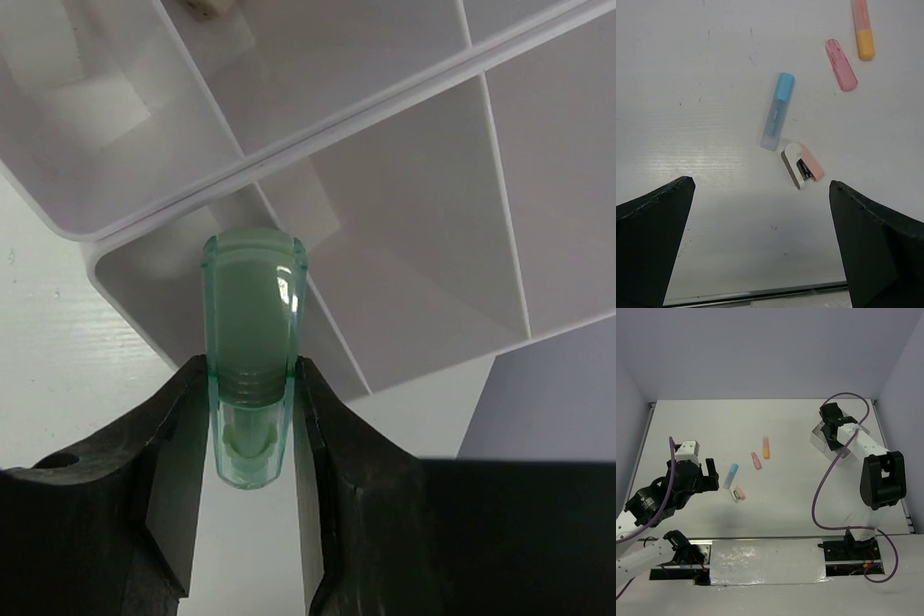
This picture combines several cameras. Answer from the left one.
The gap from the gripper tips to the white tray near <299, 135> is around 6.8cm.
